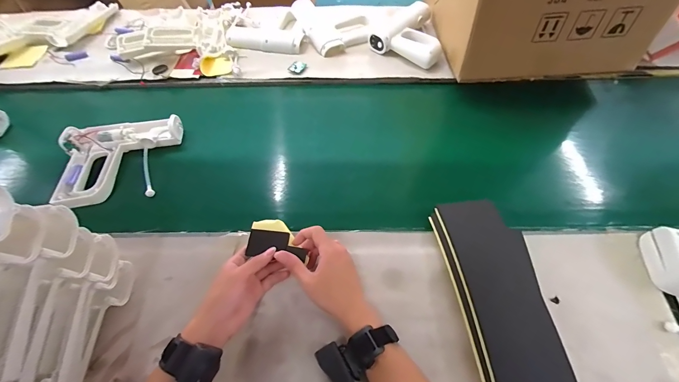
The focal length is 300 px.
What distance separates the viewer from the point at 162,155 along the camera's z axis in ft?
2.027

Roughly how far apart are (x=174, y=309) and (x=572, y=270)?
23.14 inches

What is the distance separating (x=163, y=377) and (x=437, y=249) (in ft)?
1.301

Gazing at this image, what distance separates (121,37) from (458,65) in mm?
833

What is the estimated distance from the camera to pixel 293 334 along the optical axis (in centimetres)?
41.9

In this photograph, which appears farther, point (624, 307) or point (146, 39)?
point (146, 39)

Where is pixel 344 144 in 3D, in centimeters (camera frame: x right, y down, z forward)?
(1.1, -10.3, 67.1)

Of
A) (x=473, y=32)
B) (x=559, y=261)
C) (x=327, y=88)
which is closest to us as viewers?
(x=559, y=261)

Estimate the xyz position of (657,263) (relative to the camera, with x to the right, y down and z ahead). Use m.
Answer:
(0.457, 0.104, 0.435)

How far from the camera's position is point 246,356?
40.6 centimetres

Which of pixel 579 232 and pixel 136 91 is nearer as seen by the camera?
pixel 579 232

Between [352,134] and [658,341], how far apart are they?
0.585 meters

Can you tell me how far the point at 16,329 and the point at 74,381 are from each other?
0.323ft

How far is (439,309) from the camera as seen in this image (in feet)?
1.411

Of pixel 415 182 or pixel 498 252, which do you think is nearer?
pixel 498 252

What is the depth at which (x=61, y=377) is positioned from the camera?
1.119 feet

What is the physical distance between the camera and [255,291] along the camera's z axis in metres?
0.425

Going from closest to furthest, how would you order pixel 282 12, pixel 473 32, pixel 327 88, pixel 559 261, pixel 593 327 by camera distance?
1. pixel 593 327
2. pixel 559 261
3. pixel 473 32
4. pixel 327 88
5. pixel 282 12

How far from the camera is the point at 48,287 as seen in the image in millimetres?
352

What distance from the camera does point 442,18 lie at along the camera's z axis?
2.529ft

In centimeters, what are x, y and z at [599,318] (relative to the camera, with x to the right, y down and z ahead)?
(35.9, 17.6, 42.0)

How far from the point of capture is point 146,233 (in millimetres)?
505

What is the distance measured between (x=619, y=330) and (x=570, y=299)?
0.209 feet
